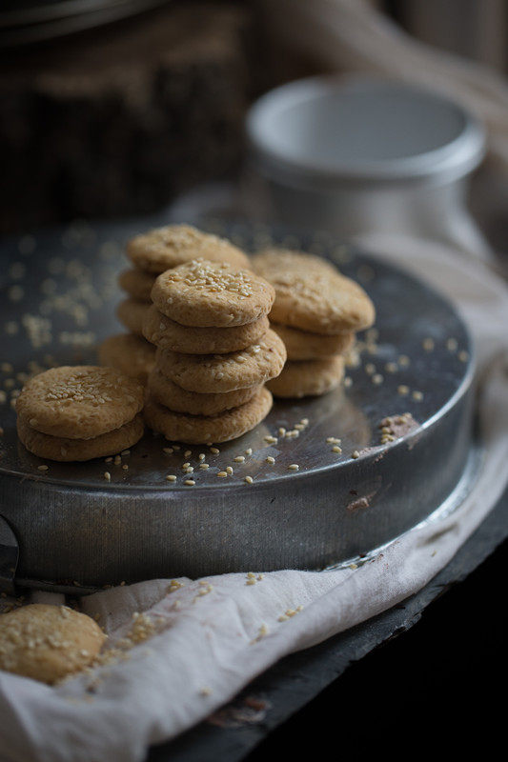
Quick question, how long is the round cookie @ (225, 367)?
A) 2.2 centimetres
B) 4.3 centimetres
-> B
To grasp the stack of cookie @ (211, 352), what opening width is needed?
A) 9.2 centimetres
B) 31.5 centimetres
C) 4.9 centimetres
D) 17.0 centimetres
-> C
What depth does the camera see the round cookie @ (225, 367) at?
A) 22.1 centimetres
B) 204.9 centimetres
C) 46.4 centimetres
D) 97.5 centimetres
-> C
